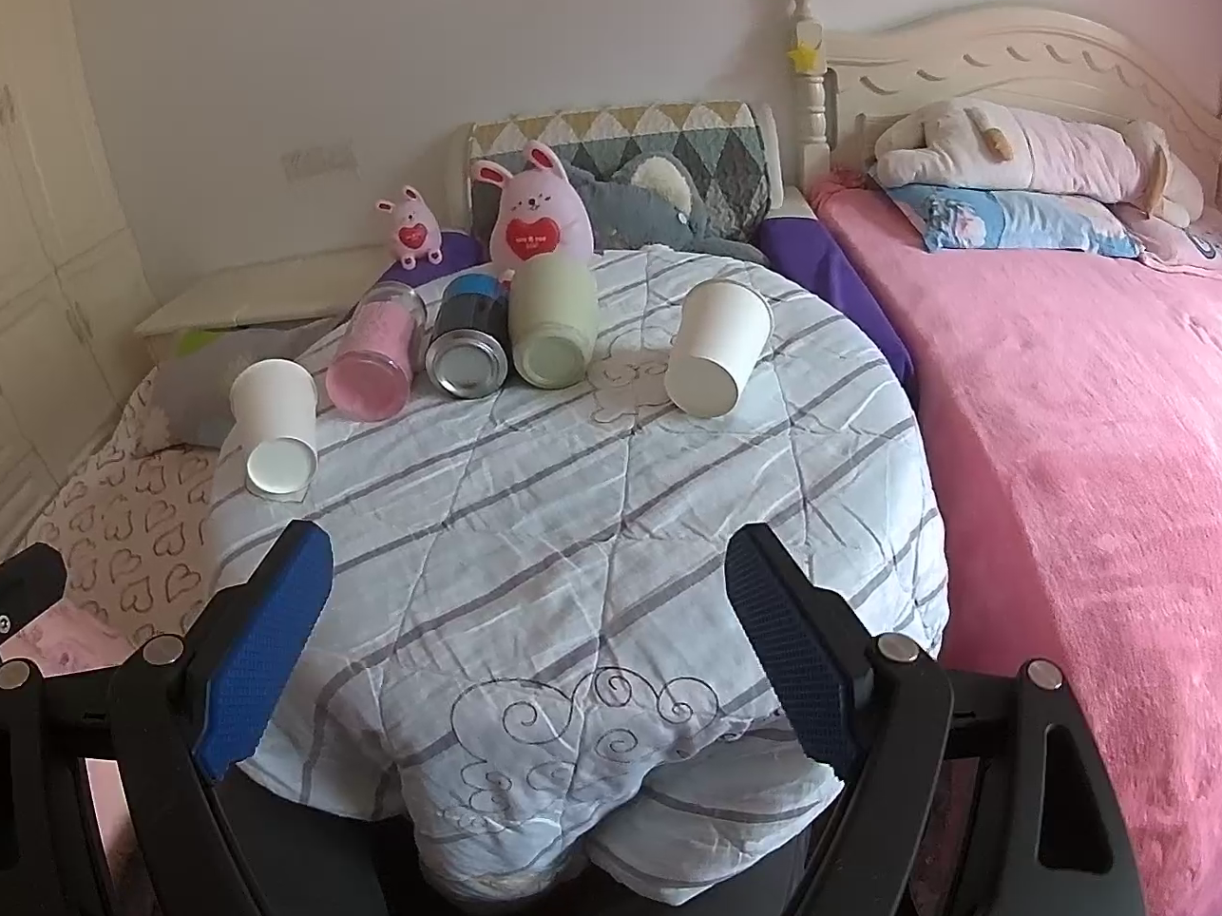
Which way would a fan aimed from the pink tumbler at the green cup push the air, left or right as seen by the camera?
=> right
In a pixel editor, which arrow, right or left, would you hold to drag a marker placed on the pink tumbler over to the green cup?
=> right
